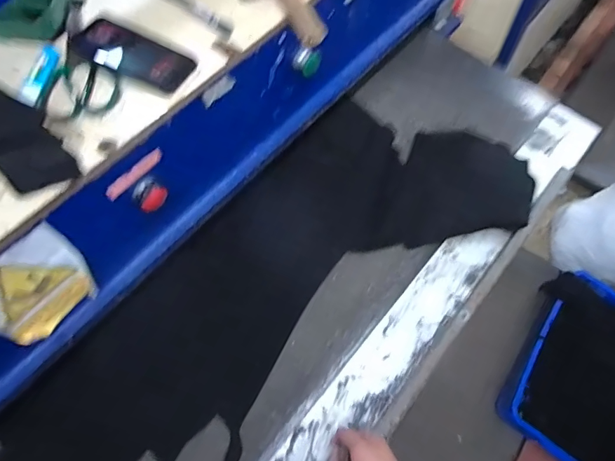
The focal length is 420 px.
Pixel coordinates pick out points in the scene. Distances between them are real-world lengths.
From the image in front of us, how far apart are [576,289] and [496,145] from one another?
95.6cm

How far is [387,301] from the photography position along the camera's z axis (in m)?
0.73

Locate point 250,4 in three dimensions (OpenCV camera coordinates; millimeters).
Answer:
(-83, -333, 625)

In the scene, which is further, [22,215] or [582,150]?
[582,150]

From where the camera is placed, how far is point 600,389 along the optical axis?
4.918ft

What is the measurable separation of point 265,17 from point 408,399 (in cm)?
63.0

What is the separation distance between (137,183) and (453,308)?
55.7cm

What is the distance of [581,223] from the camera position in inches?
68.51

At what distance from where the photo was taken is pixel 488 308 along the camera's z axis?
4.709 feet

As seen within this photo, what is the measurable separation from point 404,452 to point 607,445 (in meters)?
0.75

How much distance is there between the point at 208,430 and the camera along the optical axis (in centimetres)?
64.3

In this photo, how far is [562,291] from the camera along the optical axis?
153.2 cm

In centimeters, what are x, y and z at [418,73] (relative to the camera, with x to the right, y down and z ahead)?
(26.1, -36.8, 97.9)

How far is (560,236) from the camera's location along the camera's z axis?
5.870ft

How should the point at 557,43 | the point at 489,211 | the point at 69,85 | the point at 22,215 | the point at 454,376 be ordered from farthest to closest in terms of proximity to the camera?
the point at 557,43 > the point at 454,376 > the point at 489,211 > the point at 69,85 > the point at 22,215

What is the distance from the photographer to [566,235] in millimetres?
1771

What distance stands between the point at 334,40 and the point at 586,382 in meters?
1.54

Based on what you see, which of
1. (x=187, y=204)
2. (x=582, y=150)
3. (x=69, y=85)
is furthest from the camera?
(x=582, y=150)

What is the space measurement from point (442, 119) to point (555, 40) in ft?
6.36

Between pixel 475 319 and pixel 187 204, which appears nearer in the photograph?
pixel 187 204

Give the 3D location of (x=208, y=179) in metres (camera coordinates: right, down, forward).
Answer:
(-0.159, -0.082, 0.686)

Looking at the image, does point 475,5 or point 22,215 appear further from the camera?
point 475,5

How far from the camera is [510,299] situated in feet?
4.79
